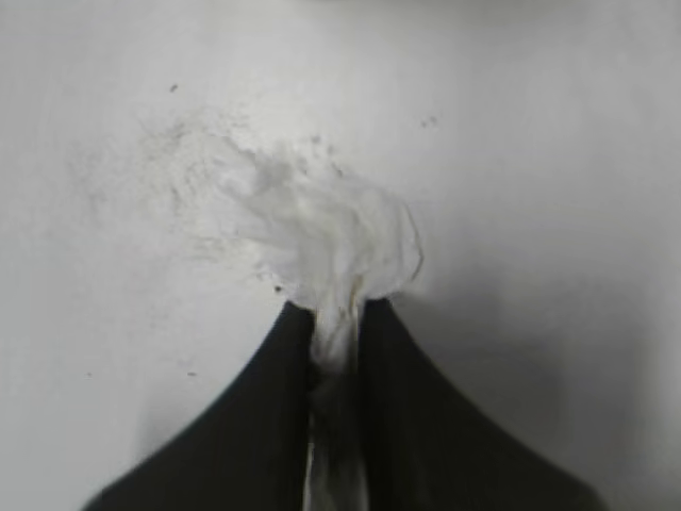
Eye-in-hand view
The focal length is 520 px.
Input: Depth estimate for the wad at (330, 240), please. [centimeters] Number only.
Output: 11.0
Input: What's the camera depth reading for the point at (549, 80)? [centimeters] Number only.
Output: 10.8
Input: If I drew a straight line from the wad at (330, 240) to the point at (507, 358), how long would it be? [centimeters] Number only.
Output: 4.6
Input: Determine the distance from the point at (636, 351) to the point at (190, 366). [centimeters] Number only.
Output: 9.7
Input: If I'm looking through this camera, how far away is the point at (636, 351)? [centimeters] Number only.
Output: 11.2
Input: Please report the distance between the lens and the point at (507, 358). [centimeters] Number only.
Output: 11.4
